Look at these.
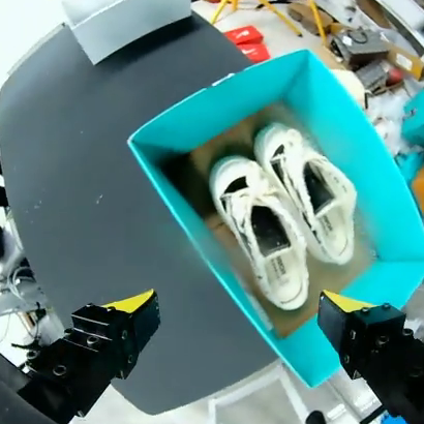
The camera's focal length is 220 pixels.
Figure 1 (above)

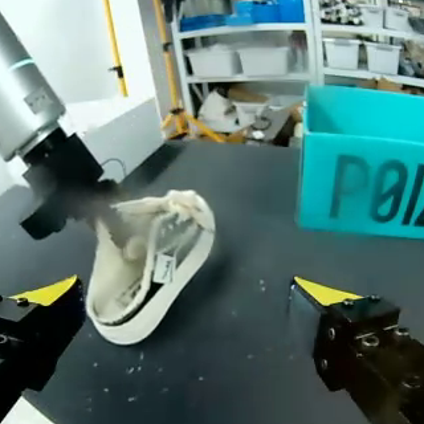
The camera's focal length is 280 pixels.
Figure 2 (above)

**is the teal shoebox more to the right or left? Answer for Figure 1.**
right

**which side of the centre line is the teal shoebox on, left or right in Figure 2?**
right

